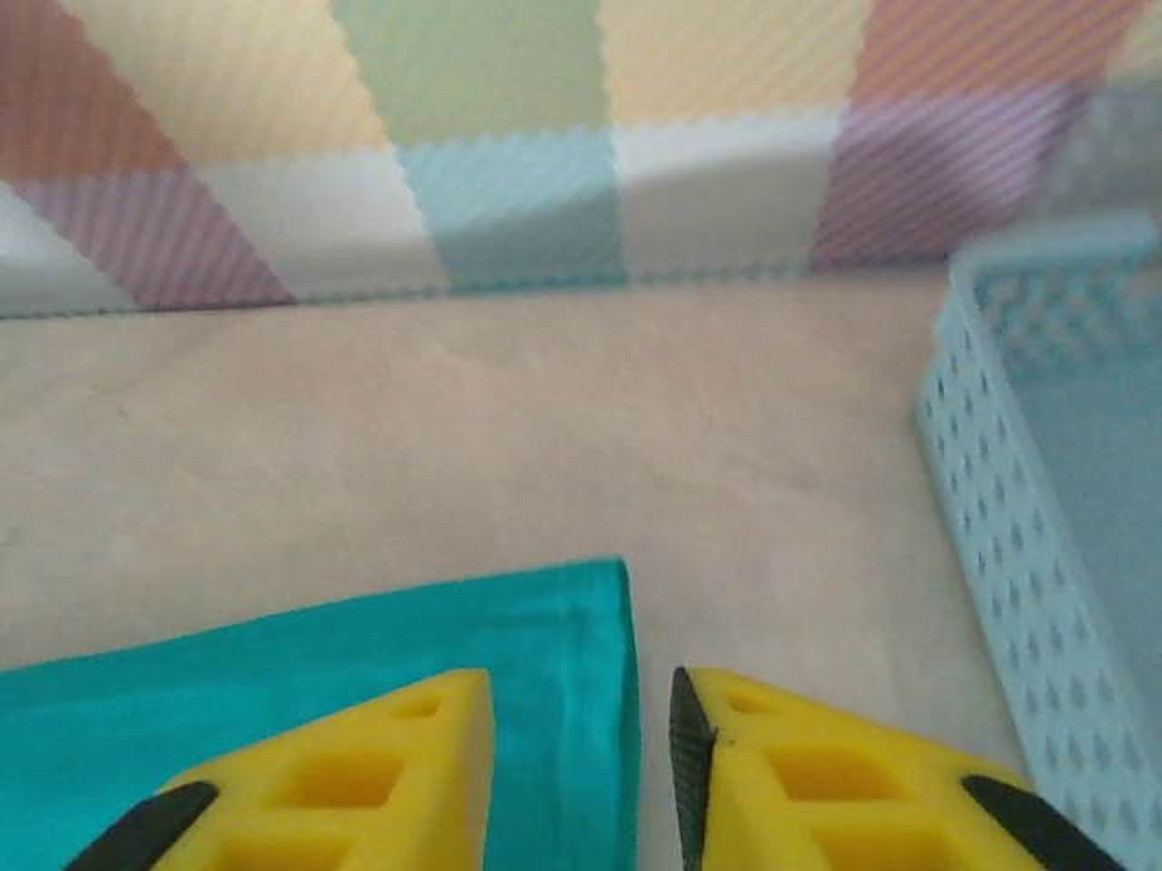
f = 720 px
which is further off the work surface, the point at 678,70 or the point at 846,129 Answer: The point at 678,70.
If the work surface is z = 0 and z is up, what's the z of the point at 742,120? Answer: 75 mm.
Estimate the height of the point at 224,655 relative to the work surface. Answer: 21 mm.
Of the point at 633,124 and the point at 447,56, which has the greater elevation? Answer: The point at 447,56.
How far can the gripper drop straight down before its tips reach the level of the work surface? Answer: 177 mm.
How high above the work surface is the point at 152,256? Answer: 29 mm.
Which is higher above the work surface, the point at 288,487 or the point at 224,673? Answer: The point at 224,673.
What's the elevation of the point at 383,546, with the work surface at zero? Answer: 0 mm.
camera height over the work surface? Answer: 275 mm.
